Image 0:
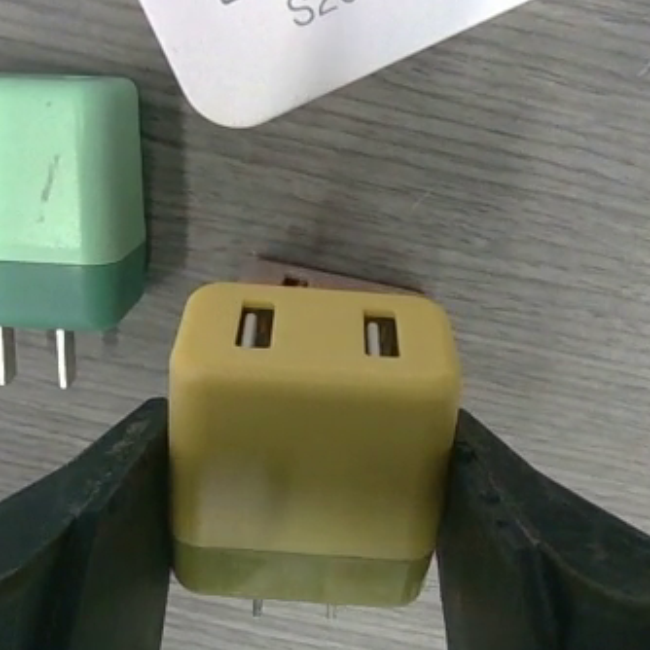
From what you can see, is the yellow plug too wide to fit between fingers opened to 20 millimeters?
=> yes
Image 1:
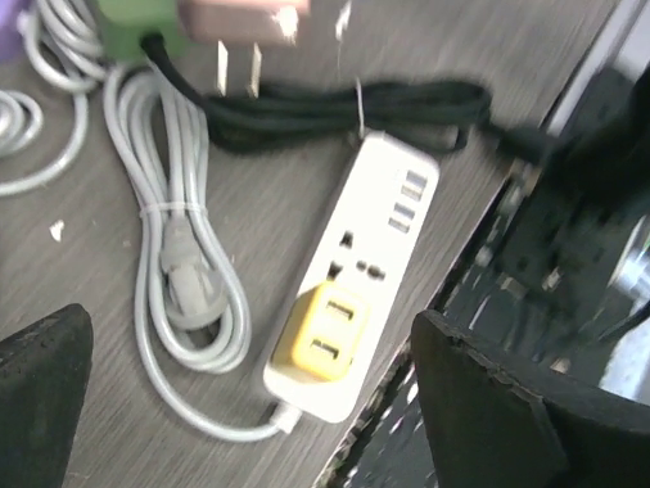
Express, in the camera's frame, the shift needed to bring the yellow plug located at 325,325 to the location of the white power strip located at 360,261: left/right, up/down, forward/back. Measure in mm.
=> right 26 millimeters, up 26 millimeters, forward 62 millimeters
